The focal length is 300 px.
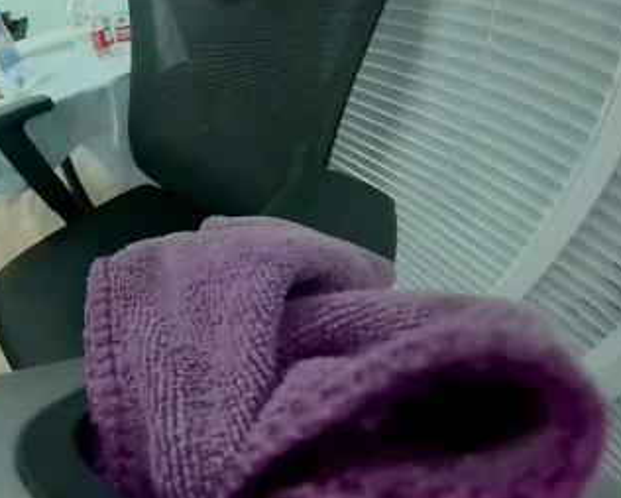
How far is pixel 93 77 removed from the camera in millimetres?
482

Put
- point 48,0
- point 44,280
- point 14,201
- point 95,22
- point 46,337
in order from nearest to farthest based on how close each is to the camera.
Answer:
point 46,337
point 44,280
point 95,22
point 14,201
point 48,0

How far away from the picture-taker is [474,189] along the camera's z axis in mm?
423

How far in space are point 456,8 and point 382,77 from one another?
0.15 meters

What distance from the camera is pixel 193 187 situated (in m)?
0.55

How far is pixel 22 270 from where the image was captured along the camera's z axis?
396 mm

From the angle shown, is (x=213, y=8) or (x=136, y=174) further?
(x=136, y=174)

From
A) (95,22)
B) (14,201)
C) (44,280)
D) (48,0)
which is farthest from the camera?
(48,0)

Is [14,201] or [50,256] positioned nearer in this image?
[50,256]

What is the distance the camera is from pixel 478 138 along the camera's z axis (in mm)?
381

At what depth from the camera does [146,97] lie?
461 millimetres

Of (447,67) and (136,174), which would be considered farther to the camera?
(136,174)

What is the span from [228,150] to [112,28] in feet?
2.09

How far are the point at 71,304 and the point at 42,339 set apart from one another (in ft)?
0.25

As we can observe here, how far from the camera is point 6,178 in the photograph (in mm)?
358

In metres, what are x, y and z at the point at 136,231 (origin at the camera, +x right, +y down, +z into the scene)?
(-0.342, -0.026, 0.525)

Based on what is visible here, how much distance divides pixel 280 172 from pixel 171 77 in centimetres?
26.7

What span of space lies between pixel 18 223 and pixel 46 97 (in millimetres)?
1188

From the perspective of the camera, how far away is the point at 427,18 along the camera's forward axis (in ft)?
1.08

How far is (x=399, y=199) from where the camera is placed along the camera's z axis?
20.43 inches

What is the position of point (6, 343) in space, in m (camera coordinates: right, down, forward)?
(-0.472, 0.189, 0.326)

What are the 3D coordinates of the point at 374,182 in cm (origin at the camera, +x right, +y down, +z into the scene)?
(11.5, -11.4, 53.3)

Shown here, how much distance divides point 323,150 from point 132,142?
16.67 inches
